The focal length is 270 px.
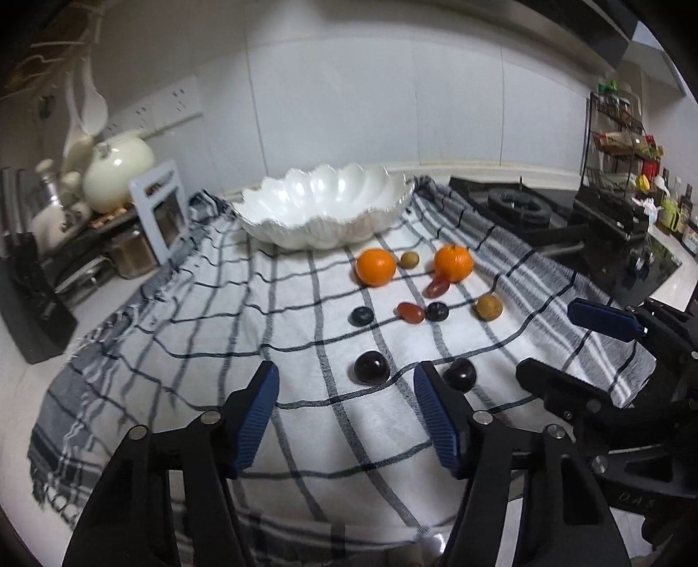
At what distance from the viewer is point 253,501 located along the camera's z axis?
0.436 ft

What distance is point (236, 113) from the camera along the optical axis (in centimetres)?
40.9

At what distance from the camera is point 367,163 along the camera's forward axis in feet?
1.762

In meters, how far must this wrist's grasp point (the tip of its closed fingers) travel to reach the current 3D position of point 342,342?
0.116

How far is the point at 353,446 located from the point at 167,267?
0.368m

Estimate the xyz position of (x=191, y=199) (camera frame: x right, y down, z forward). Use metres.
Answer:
(-0.320, -0.200, 0.466)

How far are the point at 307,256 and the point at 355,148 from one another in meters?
0.307

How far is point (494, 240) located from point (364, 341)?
22.1 cm

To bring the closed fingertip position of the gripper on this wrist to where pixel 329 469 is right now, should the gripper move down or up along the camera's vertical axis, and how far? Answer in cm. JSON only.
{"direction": "down", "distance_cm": 8.3}

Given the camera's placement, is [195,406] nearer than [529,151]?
Yes

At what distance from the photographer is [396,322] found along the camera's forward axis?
258 millimetres

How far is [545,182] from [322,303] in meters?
0.799

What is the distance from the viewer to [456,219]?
1.254ft

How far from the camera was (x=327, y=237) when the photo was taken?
1.055 feet

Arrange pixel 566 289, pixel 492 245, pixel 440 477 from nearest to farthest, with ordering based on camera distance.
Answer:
1. pixel 440 477
2. pixel 566 289
3. pixel 492 245

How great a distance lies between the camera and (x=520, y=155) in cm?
56.5

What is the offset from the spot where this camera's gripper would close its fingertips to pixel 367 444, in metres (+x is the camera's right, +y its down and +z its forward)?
(0.015, 0.070, 0.039)

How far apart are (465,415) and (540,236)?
0.332m

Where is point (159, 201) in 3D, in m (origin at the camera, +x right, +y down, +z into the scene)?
(-0.316, -0.161, 0.353)

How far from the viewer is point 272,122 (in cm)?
44.1

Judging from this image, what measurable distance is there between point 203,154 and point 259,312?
1.336 ft

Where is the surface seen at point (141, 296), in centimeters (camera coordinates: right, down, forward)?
(-30.3, 0.0, 31.6)

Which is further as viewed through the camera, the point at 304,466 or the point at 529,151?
the point at 529,151

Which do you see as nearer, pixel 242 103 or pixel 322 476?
pixel 322 476

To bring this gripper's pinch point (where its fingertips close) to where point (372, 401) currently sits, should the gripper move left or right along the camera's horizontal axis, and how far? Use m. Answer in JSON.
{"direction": "right", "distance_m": 0.021}

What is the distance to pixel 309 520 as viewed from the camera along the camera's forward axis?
0.125 metres

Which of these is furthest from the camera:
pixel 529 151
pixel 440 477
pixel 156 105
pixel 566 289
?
pixel 529 151
